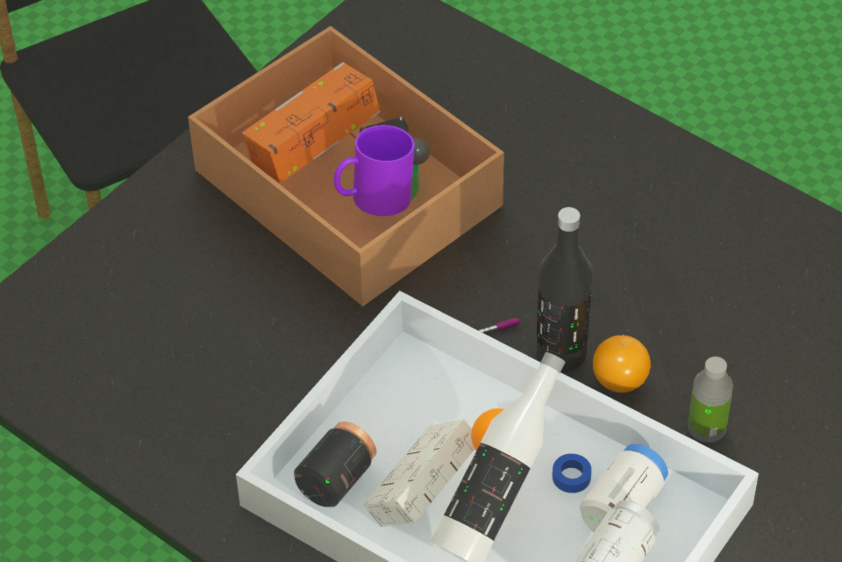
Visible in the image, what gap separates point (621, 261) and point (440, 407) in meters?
0.40

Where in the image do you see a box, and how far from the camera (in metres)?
(311, 122), 3.306 metres

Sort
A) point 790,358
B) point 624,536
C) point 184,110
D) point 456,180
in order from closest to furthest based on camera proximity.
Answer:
point 624,536
point 790,358
point 456,180
point 184,110

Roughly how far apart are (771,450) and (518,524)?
387 millimetres

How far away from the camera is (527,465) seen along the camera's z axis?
2881 mm

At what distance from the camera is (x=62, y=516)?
4.13 m

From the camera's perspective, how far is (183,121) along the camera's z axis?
164.49 inches

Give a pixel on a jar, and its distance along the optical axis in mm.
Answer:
[625,483], 2940 mm

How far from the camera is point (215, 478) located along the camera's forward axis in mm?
3052

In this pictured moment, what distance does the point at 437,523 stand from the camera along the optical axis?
299.2 cm

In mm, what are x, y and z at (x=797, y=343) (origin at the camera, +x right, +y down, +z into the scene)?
(562, 94, 3199)

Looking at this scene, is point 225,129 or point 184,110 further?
point 184,110

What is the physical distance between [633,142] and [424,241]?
0.42 m

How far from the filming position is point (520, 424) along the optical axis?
9.432 ft

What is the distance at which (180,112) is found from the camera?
419.4cm

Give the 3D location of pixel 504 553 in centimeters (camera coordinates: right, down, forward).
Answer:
(11.6, 37.6, 295.8)

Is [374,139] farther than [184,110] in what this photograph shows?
No

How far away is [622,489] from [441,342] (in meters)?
0.40

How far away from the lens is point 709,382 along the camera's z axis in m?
3.00
